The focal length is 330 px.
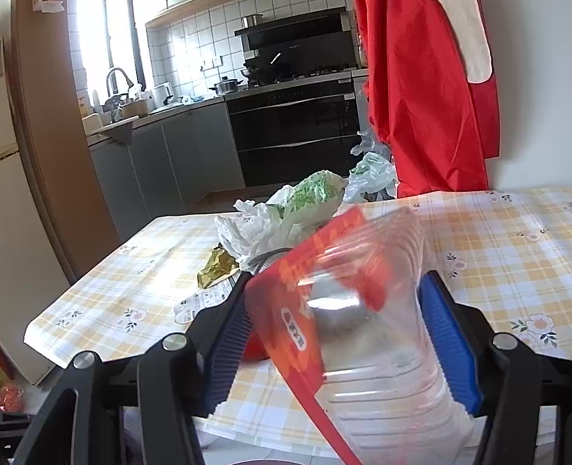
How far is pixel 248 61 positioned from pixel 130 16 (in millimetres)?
1324

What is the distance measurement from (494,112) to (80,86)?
250.6cm

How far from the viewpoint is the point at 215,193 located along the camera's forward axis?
8.371 ft

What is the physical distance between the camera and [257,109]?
2.164 metres

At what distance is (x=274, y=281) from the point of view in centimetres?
12.5

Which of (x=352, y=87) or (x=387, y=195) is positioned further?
(x=352, y=87)

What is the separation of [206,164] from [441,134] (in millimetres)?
2076

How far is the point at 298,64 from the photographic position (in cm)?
231.8

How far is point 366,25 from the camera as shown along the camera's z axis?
2.173 ft

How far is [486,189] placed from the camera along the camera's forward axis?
2.149 feet

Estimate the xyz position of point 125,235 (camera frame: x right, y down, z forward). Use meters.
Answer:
(-0.898, 0.038, 1.676)

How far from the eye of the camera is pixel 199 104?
87.48 inches

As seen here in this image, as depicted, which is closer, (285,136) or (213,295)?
(213,295)

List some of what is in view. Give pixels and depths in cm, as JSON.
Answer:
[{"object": "red apron", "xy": [420, 69], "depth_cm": 57.8}]

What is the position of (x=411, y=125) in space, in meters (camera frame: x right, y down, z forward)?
(0.269, -0.230, 0.648)

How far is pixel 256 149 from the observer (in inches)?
91.22

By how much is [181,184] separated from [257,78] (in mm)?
949

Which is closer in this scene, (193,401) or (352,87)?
(193,401)
